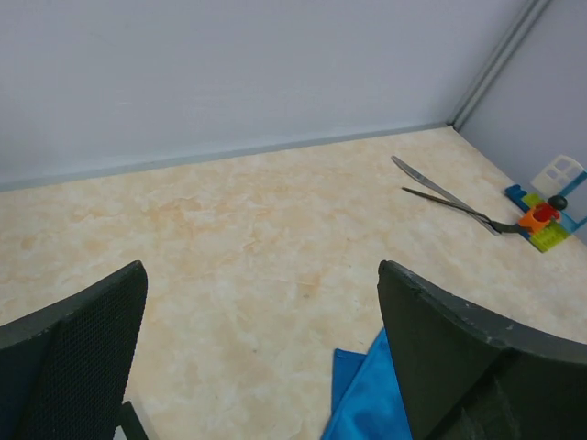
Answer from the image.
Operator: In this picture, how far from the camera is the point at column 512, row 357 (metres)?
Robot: 0.072 metres.
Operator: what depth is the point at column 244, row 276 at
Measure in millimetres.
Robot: 489 millimetres.
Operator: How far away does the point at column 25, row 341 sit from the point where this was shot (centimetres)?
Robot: 7.2 centimetres.
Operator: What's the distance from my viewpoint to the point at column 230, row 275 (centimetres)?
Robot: 48.4 centimetres.
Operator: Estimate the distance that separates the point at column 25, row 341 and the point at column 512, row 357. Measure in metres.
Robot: 0.090 metres.
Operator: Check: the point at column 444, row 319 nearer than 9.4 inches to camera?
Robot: Yes.
